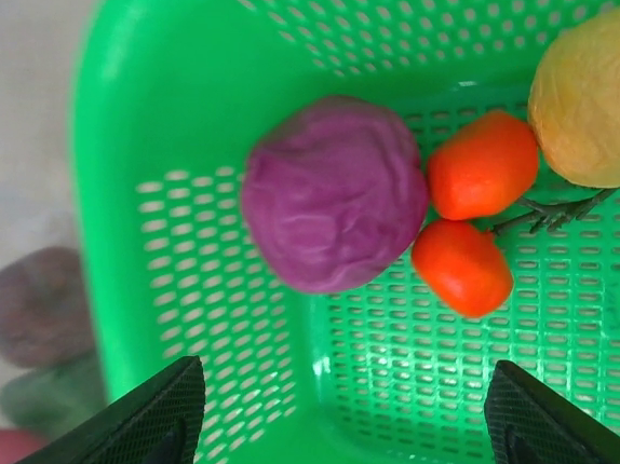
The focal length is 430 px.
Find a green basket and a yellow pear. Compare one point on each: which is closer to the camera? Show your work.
Green basket: pixel (344, 396), depth ≈ 23.3 cm
Yellow pear: pixel (610, 92), depth ≈ 11.7 cm
Depths: 11.7 < 23.3
Answer: yellow pear
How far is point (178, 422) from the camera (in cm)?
8.6
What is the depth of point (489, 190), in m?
0.145
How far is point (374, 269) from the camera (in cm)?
15.7
